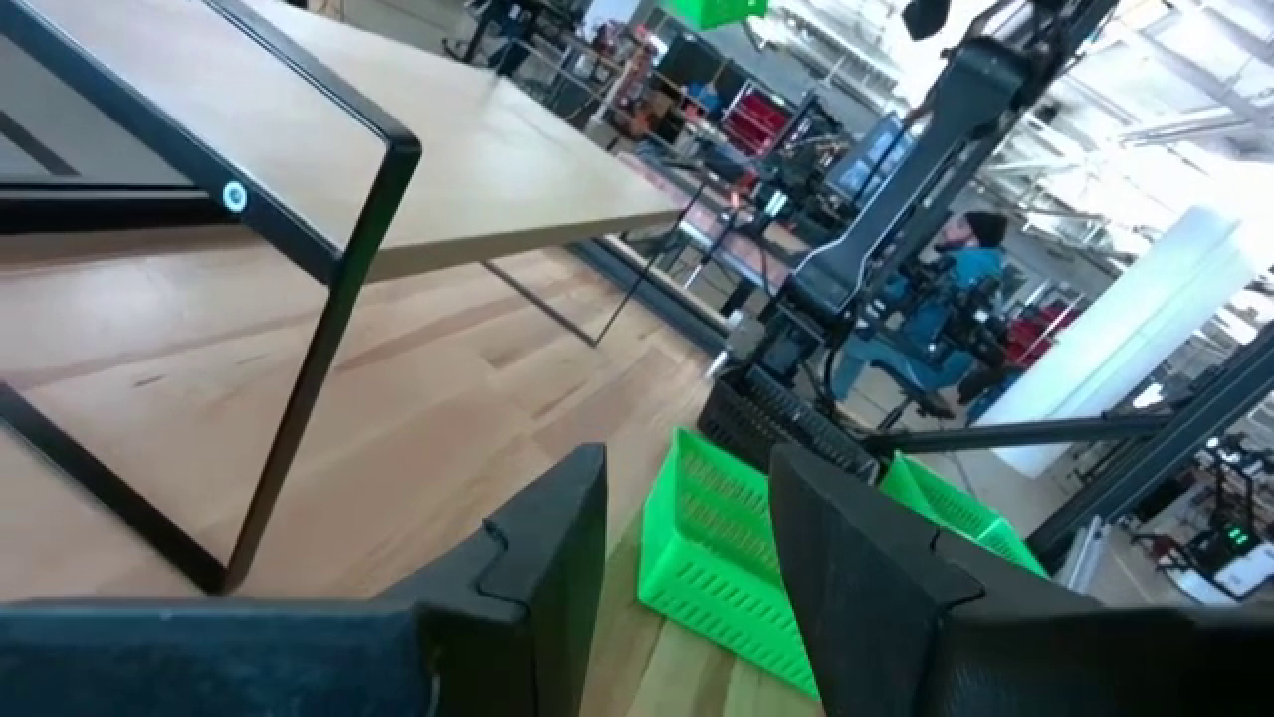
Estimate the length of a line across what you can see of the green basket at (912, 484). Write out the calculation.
Physical size ~ 15.7 cm
Edge pixels: (889, 471), (1030, 549)
Size in the image = sqrt((1030 - 889)**2 + (549 - 471)**2) = 161 px
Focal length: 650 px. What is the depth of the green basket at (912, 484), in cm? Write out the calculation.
Distance = focal length * physical size / size in the image = 650 * 15.7 / 161 = 63.4 cm
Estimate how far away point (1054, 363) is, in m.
3.21
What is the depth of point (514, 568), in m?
0.06
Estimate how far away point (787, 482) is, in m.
0.10
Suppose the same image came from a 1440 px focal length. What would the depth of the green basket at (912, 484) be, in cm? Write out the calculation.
Distance = focal length * physical size / size in the image = 1440 * 15.7 / 161 = 140.4 cm
